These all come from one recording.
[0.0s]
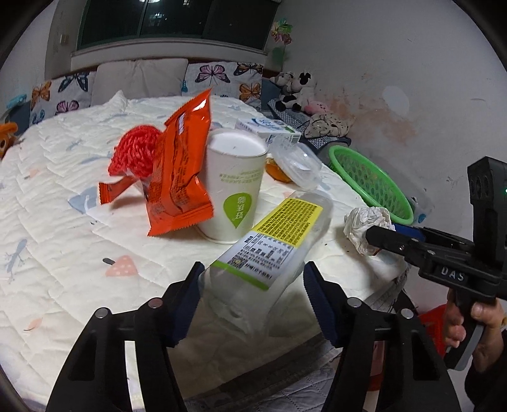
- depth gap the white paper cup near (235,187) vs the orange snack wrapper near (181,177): 22 millimeters
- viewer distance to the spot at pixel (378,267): 208 millimeters
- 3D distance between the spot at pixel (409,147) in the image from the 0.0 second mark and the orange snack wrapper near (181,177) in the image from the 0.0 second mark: 1134 millimeters
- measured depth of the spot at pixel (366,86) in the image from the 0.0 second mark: 858 millimeters
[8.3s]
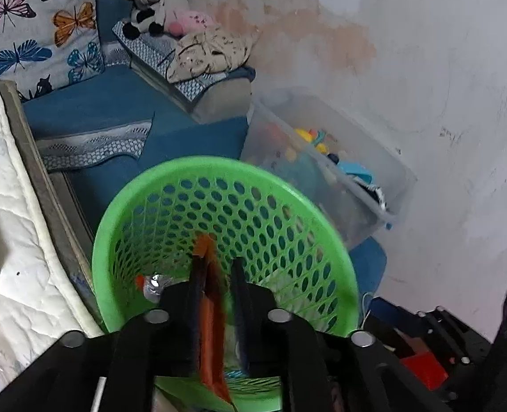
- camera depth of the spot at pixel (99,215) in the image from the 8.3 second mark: 536 millimeters
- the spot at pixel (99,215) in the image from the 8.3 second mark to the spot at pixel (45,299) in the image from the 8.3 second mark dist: 432 millimeters
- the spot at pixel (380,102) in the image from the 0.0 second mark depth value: 823 millimeters
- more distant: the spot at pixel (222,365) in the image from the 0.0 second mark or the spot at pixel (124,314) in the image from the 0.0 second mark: The spot at pixel (222,365) in the image from the 0.0 second mark
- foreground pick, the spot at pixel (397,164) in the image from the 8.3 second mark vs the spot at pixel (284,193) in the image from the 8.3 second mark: The spot at pixel (284,193) in the image from the 8.3 second mark
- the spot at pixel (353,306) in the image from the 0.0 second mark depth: 70 millimeters
